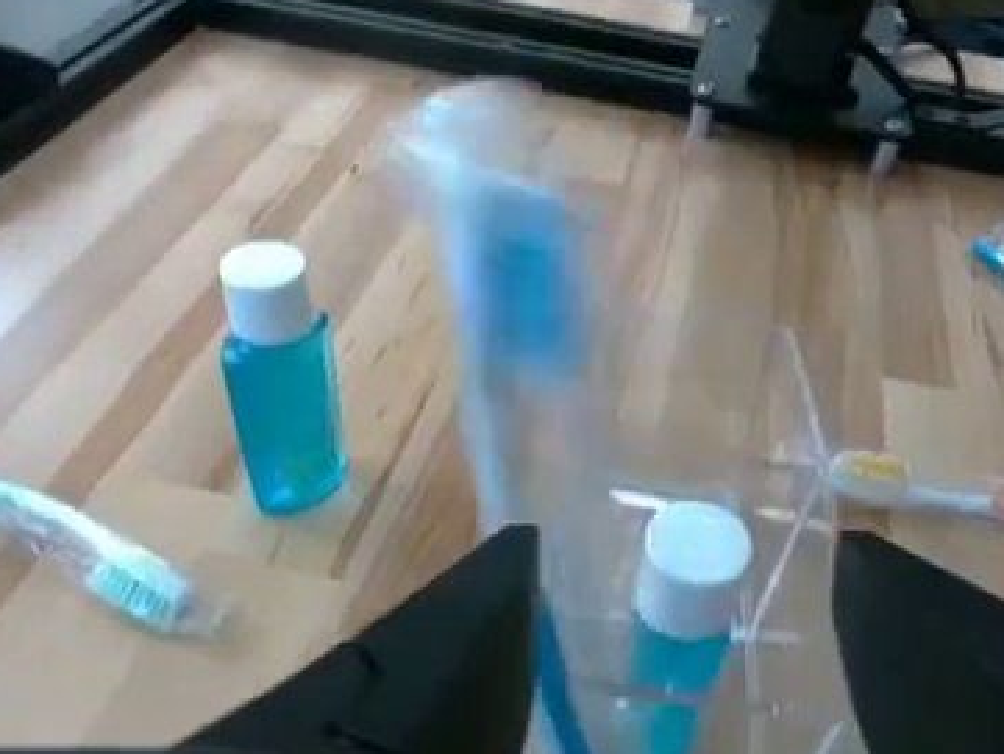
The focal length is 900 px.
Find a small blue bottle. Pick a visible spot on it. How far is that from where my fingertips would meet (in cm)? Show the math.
Where the fingertips would meet: at (698, 585), depth ≈ 11.0 cm
Small blue bottle: at (279, 363), depth ≈ 25.7 cm
Ahead = object depth - fingertip depth = 25.7 - 11.0 = 14.7 cm
Right of the fingertips ≈ -10.6 cm
Down from the fingertips ≈ -3.7 cm
Straight-line distance = √(ahead² + right² + down²) = √(14.7² + (-10.6)² + (-3.7)²) = 18.5 cm
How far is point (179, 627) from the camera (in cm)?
26.3
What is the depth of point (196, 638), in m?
0.263
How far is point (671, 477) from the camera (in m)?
0.329
